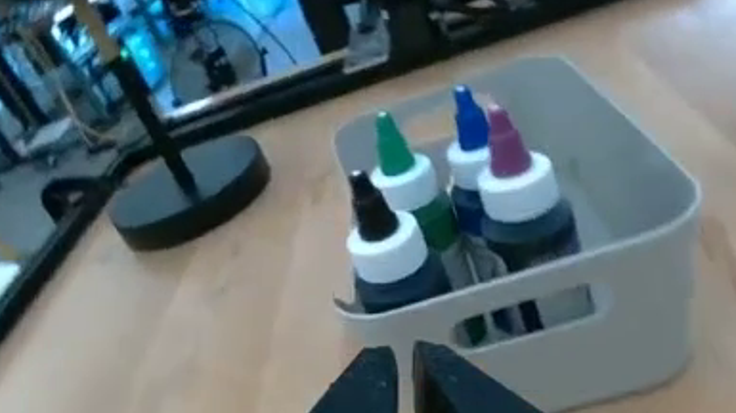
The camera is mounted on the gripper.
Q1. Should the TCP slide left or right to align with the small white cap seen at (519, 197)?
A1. Right.

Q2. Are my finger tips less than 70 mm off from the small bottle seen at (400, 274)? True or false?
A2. False.

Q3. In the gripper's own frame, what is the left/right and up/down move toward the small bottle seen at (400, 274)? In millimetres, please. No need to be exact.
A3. Right: 12 mm; down: 30 mm.

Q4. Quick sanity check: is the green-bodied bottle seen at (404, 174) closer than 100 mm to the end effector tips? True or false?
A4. False.

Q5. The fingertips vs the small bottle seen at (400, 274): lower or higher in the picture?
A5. Lower.

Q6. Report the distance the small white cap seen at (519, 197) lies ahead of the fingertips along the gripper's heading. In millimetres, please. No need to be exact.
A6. 125 mm.

